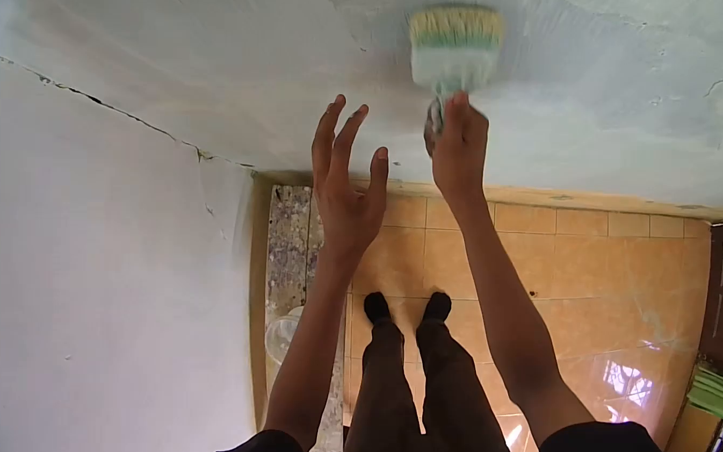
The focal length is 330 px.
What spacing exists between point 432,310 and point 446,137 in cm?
117.2

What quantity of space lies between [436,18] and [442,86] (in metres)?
0.069

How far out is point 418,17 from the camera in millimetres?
208

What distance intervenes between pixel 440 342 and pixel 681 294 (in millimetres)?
1372

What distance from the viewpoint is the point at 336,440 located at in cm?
93.3

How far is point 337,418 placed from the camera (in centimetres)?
93.6

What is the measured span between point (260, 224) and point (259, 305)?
0.905ft

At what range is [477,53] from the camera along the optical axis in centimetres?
22.7

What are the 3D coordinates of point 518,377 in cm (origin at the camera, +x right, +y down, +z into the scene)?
(18.3, 18.7, 33.7)

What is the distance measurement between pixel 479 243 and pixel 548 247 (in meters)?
1.192

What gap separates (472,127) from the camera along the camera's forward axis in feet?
0.976

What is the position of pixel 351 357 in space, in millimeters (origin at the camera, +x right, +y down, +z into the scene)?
(-55, 576, 1371)

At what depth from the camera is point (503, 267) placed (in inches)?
13.47

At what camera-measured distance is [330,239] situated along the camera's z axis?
0.358 metres

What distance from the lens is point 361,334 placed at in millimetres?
1397

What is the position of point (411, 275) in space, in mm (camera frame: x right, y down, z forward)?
(215, 213, 1407)

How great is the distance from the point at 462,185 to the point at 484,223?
5.0 centimetres

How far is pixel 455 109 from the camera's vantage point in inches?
10.88
